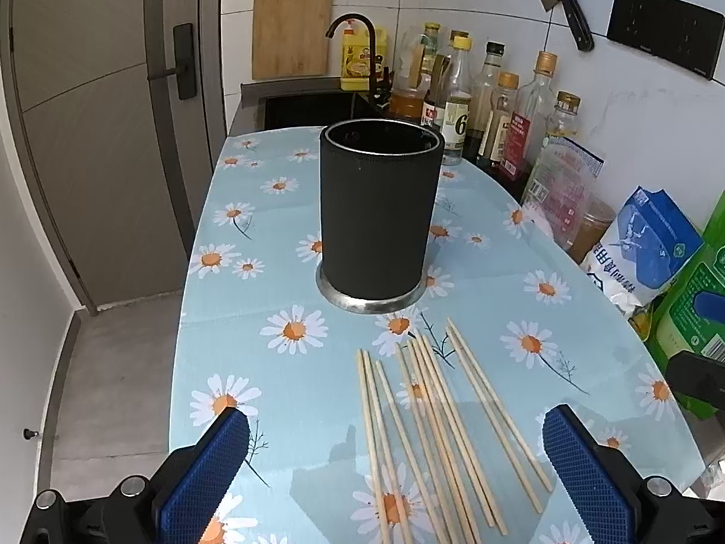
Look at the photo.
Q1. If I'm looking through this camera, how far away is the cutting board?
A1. 32.7 inches

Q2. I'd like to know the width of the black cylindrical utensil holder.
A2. 3.9 inches

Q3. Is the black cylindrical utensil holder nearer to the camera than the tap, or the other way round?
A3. the black cylindrical utensil holder

